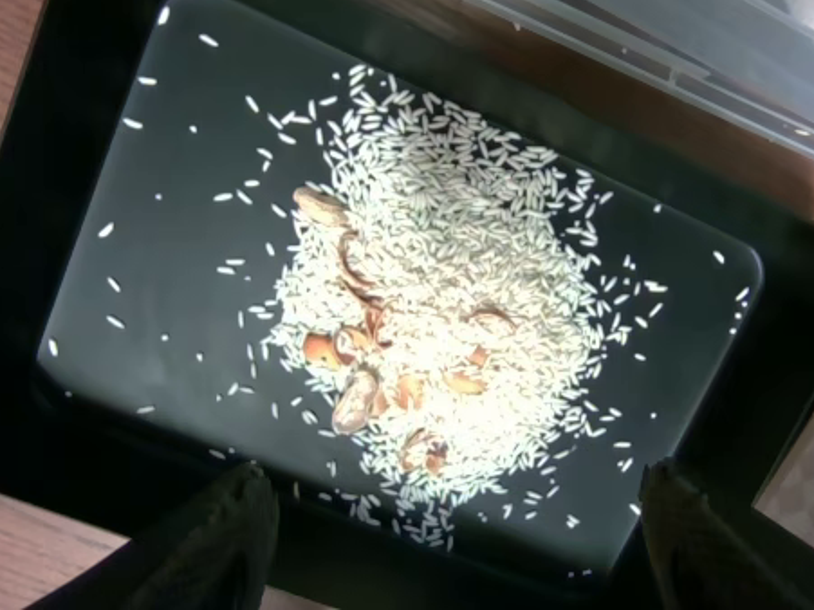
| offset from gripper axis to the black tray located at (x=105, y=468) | 12.7cm to the left / 8.2cm down |
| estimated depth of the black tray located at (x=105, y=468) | 21.3cm |
